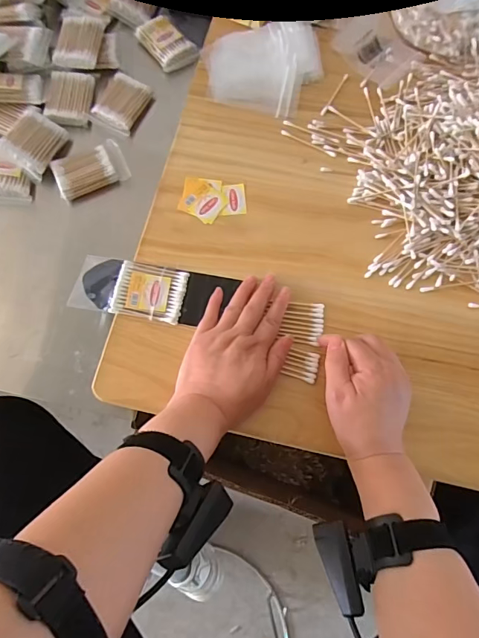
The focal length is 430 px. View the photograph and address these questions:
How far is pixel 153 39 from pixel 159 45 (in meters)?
0.013

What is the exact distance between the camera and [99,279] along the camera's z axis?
0.468 meters

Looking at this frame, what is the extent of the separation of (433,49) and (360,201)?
23.0 centimetres

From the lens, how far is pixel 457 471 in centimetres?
42.6

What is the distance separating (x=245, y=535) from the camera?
33.93 inches

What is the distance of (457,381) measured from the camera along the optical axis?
1.463 ft

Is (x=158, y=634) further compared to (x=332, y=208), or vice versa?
(x=158, y=634)

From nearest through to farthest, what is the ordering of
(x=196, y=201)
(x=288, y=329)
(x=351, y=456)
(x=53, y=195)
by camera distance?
(x=351, y=456)
(x=288, y=329)
(x=196, y=201)
(x=53, y=195)

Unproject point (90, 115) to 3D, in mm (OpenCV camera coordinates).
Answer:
(-201, -274, 574)

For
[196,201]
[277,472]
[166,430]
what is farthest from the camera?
[277,472]

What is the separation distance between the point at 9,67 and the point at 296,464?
2.490 ft

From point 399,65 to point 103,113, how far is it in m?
0.387

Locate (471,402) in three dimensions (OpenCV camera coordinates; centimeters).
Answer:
(24.0, 8.7, 44.0)

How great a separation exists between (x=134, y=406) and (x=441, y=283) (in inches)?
14.14

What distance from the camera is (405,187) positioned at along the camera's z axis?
0.479 meters

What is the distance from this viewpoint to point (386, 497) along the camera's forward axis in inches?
13.65

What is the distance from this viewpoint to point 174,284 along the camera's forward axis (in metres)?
0.460

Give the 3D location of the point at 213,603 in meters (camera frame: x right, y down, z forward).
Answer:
(-0.051, 0.552, 0.827)

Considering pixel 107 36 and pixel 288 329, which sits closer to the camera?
pixel 288 329

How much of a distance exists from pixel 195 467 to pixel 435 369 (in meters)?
0.274

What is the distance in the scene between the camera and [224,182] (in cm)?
50.4

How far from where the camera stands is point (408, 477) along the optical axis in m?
0.360

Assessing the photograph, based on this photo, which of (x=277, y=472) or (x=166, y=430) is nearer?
(x=166, y=430)
